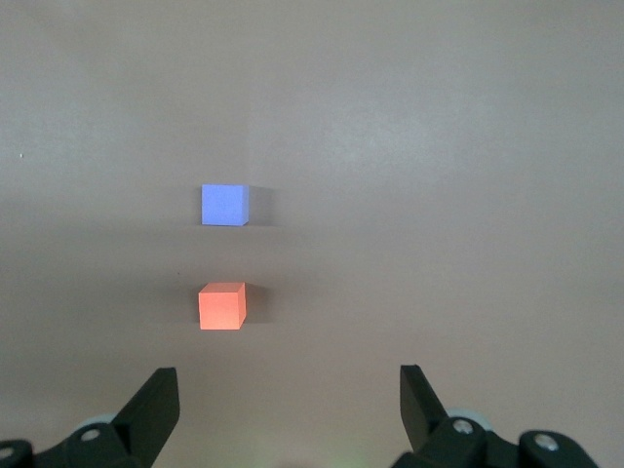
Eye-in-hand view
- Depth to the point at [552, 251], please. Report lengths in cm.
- 62.7cm
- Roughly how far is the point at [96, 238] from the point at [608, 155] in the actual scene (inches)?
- 33.6in
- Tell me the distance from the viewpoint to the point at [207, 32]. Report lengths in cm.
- 58.0cm
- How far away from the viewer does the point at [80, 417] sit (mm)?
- 683mm
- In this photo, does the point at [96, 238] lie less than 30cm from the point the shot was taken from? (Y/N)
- N
